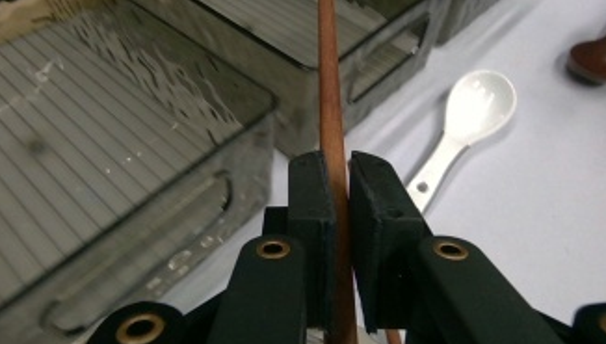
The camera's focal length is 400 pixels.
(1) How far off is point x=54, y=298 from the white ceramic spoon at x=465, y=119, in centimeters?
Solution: The white ceramic spoon at x=465, y=119 and point x=54, y=298 sit about 24.8cm from each other.
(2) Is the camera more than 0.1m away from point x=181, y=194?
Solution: yes
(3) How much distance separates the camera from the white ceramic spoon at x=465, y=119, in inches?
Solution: In camera coordinates, the white ceramic spoon at x=465, y=119 has a depth of 10.7in.
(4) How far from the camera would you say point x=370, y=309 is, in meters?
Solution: The camera is separated from point x=370, y=309 by 0.082m.
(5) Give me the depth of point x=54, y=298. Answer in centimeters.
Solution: Point x=54, y=298 is at a depth of 13.1cm.
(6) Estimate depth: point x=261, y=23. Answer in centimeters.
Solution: Point x=261, y=23 has a depth from the camera of 33.7cm.
